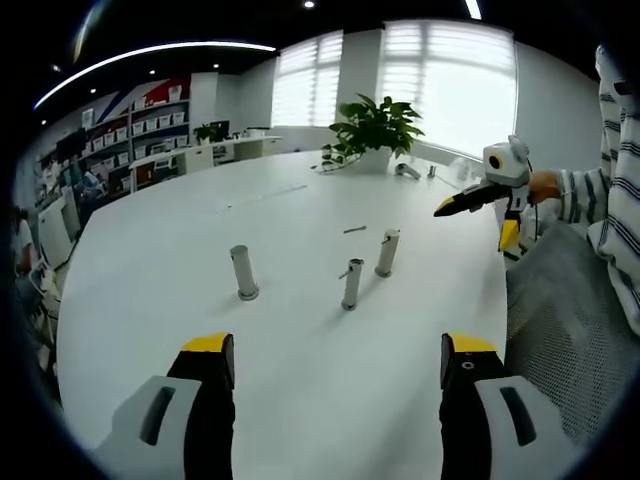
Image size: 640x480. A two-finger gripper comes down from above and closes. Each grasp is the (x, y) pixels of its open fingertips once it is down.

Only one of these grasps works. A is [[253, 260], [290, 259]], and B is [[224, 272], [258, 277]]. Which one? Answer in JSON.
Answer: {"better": "B", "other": "finger_hits_object"}

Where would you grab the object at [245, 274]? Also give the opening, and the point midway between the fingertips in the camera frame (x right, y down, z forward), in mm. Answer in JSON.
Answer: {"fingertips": [[226, 276], [260, 268]], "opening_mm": 41, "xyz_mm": [-101, 32, 220]}

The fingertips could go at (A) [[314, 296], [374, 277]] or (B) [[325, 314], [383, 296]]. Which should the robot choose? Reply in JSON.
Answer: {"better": "A", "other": "misses"}

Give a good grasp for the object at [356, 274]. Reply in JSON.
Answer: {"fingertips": [[336, 278], [365, 294]]}

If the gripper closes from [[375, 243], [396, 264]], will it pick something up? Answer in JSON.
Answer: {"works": true}

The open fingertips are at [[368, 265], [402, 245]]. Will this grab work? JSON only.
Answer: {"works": true}

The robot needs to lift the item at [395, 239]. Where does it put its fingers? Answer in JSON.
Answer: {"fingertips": [[361, 258], [406, 248]]}

